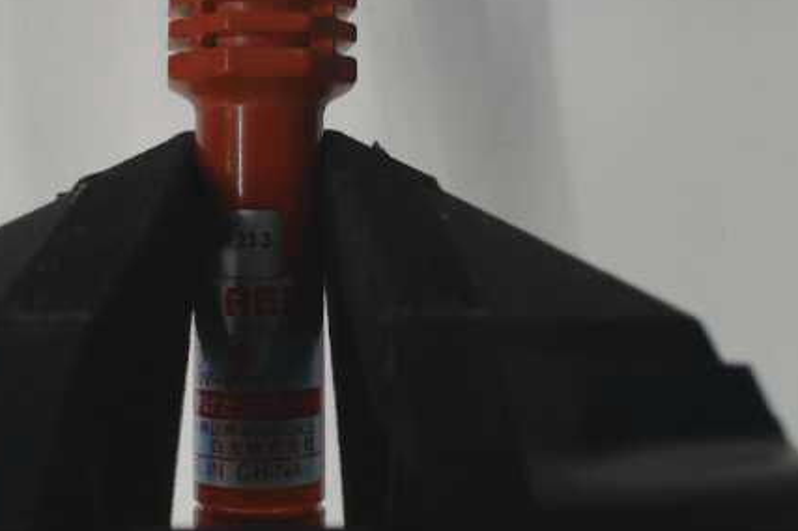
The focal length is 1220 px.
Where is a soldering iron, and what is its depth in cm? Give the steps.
Pixel: (258, 277)
Edges: (178, 92), (341, 92)
Span in the image = 341 - 178 = 163 px
Physical span ≈ 2.0 cm
Depth = focal length × physical span / span in the image = 1220 × 2.0 / 163 = 15.0 cm
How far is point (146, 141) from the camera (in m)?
0.21
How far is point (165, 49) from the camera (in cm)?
20.9
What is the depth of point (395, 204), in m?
0.11
